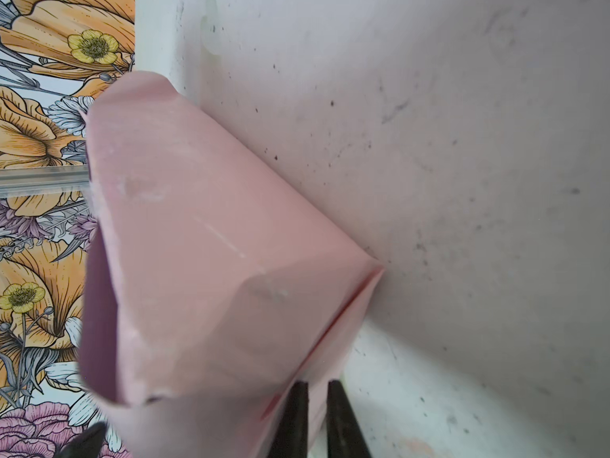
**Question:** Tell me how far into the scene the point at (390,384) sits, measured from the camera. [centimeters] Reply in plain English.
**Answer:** The camera sees the point at (390,384) at a depth of 10.6 centimeters.

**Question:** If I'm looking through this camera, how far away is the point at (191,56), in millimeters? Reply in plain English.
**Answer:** The z-distance from the camera to the point at (191,56) is 215 millimeters.

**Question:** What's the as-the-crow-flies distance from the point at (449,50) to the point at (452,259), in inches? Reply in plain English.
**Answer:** A string stretched from the point at (449,50) to the point at (452,259) would measure 2.1 inches.

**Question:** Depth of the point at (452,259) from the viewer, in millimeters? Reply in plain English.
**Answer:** The range from the camera to the point at (452,259) is 77 millimeters.

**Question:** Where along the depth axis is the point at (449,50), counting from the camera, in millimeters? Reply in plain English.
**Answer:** The distance between the lens and the point at (449,50) is 69 millimeters.

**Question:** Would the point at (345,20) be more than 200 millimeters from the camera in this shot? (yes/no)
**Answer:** no

